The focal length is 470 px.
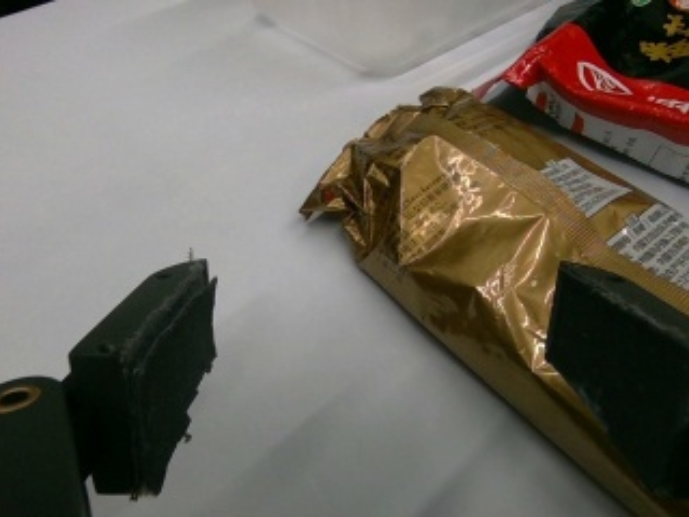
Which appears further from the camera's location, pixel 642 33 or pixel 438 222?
pixel 642 33

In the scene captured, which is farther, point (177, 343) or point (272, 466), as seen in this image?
point (272, 466)

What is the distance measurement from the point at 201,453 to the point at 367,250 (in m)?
0.077

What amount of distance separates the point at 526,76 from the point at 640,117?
0.044m

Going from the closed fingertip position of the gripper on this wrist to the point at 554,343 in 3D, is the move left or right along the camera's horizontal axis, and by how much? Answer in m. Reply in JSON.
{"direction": "right", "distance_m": 0.031}

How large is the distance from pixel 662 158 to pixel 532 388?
0.387ft

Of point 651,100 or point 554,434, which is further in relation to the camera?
point 651,100

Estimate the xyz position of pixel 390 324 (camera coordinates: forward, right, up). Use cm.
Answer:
(14.6, 1.4, -2.0)

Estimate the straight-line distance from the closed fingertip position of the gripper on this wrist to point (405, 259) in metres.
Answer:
0.028

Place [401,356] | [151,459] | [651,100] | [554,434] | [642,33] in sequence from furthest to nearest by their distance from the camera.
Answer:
[642,33]
[651,100]
[401,356]
[554,434]
[151,459]

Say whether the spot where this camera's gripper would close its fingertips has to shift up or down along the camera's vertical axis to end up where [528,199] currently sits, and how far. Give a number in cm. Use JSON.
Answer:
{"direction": "up", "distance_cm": 2.5}

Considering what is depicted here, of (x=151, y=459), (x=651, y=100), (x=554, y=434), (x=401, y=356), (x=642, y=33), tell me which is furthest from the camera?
(x=642, y=33)

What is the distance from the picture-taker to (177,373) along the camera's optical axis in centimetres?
7.8

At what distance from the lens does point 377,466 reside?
0.390 feet

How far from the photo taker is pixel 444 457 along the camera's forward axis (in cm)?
12.0

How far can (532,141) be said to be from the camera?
16.3cm

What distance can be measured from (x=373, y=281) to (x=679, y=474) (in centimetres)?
10.1

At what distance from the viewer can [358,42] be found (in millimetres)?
236

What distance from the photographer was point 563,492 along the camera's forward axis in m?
0.113

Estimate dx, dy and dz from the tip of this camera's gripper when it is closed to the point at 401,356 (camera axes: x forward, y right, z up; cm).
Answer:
(2.5, 0.8, -2.1)

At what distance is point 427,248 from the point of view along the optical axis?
0.450ft

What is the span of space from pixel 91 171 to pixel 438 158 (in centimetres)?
15.1

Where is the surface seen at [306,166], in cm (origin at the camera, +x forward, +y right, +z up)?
(19.8, -1.6, 3.9)

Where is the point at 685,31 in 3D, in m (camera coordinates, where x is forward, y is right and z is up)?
(0.218, 0.159, 0.106)

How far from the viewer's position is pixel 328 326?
14.7 centimetres

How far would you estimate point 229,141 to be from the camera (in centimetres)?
21.3

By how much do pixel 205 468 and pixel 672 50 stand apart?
0.250 meters
